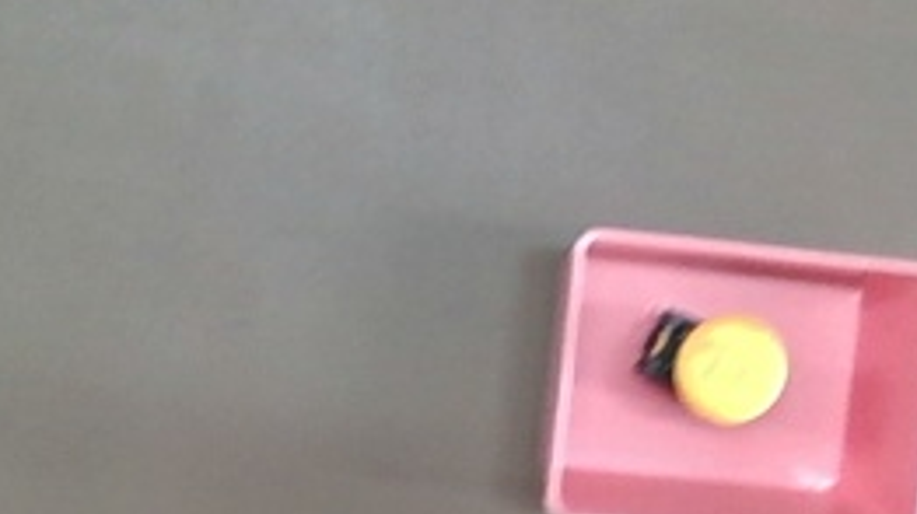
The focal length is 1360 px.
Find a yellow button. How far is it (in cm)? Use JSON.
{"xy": [729, 372], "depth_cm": 49.0}
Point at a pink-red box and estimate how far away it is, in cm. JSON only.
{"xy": [831, 473], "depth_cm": 57.8}
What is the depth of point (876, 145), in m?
0.573
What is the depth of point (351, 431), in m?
0.568
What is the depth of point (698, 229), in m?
0.571
